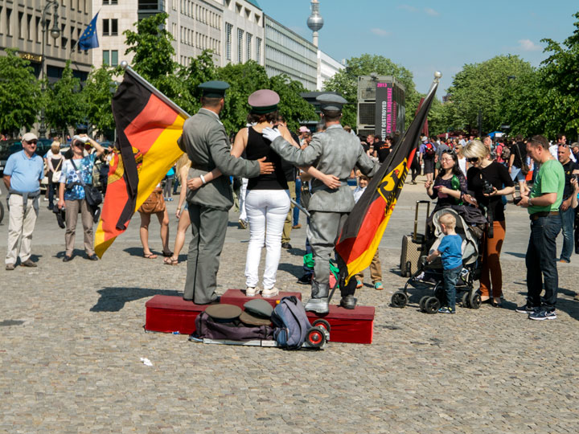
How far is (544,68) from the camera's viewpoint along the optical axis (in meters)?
36.1

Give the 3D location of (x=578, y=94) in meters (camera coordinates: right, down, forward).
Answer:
(12.08, -5.13, 35.47)

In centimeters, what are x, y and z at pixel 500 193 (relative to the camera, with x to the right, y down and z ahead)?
(238, -27, 955)

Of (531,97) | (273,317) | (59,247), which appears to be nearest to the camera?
(273,317)

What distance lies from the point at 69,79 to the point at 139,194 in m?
54.5

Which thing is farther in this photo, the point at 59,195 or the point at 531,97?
the point at 531,97

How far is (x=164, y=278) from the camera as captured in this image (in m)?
10.9

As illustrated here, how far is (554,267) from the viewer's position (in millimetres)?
9125

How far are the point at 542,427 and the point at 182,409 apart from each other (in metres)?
2.33

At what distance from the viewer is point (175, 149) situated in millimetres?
8547

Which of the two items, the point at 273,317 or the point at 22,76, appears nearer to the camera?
the point at 273,317

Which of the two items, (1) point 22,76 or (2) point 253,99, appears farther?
(1) point 22,76

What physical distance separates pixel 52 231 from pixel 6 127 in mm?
38263

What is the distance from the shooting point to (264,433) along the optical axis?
5.16 m

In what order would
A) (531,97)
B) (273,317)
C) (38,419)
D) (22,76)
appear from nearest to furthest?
(38,419) → (273,317) → (531,97) → (22,76)

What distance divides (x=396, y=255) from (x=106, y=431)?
30.0 feet

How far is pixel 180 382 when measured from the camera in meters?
6.21

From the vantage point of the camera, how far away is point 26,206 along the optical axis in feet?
39.6

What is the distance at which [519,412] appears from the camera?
18.9ft

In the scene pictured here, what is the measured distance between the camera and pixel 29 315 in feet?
28.0

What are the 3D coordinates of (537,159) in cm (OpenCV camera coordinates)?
(263, -61, 900)

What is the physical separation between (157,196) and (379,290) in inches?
161

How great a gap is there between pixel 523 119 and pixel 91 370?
39.7 meters
